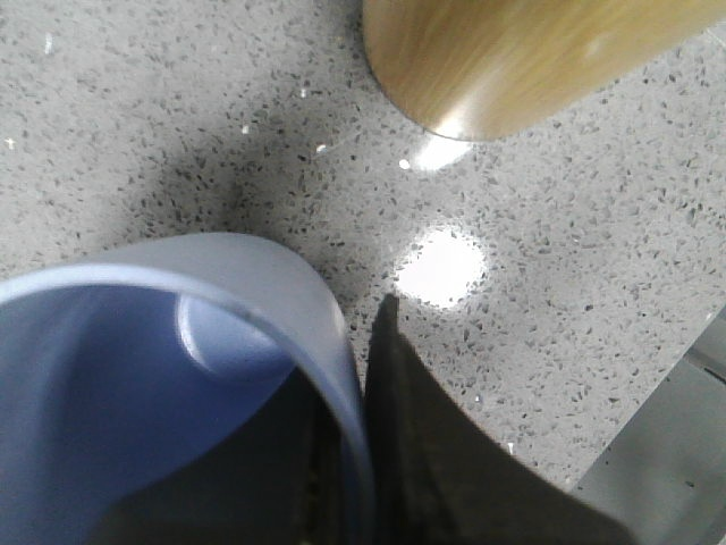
| measured distance the cup at [136, 376] to the spot at pixel [278, 220] | 6.9 cm |
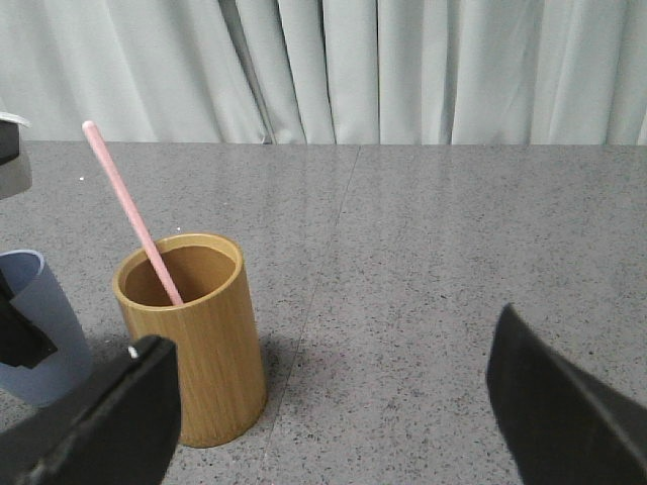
| measured distance the spot at pixel [95, 319] to the holder at [193, 334] | 23.1 cm |
